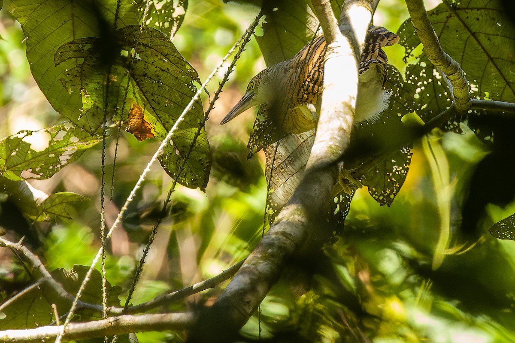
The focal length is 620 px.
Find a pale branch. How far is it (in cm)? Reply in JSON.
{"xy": [186, 290], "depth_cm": 112.8}
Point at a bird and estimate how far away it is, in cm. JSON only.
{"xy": [308, 85], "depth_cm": 136.3}
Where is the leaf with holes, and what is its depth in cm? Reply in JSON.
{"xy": [146, 95], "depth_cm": 131.0}
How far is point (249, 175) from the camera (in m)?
1.903
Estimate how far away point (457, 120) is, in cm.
125.9
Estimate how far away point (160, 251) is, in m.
1.849
